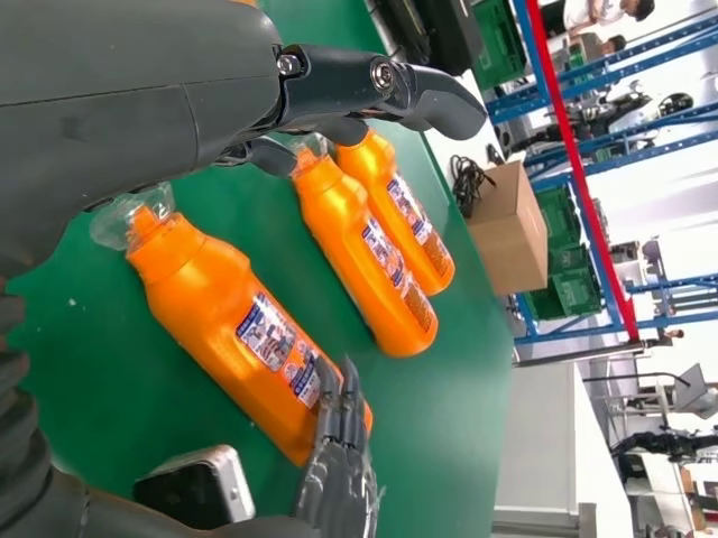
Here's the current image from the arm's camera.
Operator: The bottle at x=233, y=326 closer than 18 centimetres to the lens? True or false?
Robot: False
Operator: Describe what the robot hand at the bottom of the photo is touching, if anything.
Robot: Its fingers appear to be touching the lower end of the nearest orange bottle.
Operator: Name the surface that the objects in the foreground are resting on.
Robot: A green tabletop
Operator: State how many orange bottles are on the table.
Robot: Three orange bottles
Operator: Work out whether point x=107, y=480 or point x=295, y=432 is the more distant one. Reply in plain English.
Robot: The farther one is point x=295, y=432.
Operator: depth of point x=153, y=460
Answer in cm. A rough figure will do. Reply in plain English.
Robot: It's about 35 centimetres away.
Operator: What's the depth of point x=229, y=280 in this frame, in cm? A rough figure will do. Reply in plain English.
Robot: 36 centimetres or so.
